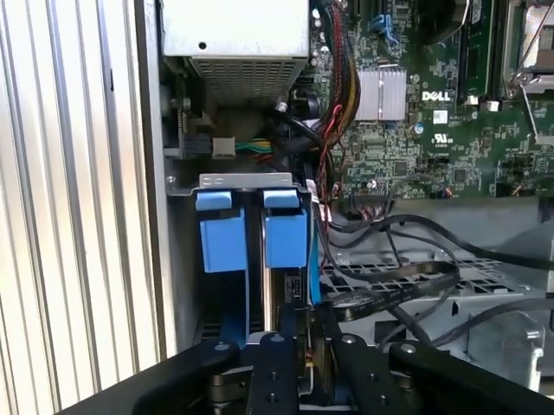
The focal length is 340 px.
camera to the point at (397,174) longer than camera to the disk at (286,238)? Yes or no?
yes

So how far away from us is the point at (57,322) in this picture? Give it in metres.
0.313 m

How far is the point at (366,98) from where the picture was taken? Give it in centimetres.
29.4 cm

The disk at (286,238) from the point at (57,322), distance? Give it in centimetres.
26.7 cm

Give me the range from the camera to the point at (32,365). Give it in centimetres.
31.6 cm

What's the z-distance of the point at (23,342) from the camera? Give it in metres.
0.312 m

